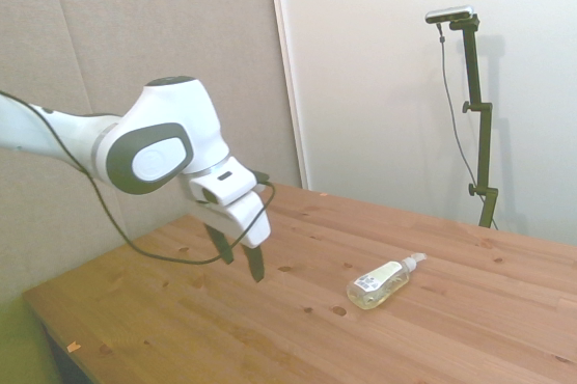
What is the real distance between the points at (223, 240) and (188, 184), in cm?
16.8
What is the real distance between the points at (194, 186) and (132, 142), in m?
0.122
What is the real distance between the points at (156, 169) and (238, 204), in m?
0.122
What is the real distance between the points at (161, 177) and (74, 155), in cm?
14.3
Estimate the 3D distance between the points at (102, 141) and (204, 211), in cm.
21.0
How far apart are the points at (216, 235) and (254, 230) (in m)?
0.151
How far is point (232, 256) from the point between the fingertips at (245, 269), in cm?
4.1
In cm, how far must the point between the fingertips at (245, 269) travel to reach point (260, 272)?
5.1
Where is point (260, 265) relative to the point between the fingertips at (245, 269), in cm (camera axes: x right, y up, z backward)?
3.3, 2.1, 4.3
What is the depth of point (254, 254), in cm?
64.7
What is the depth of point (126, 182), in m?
0.503
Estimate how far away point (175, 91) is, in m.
0.546
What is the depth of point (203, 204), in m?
0.662
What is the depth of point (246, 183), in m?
0.584
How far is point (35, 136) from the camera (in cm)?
52.1
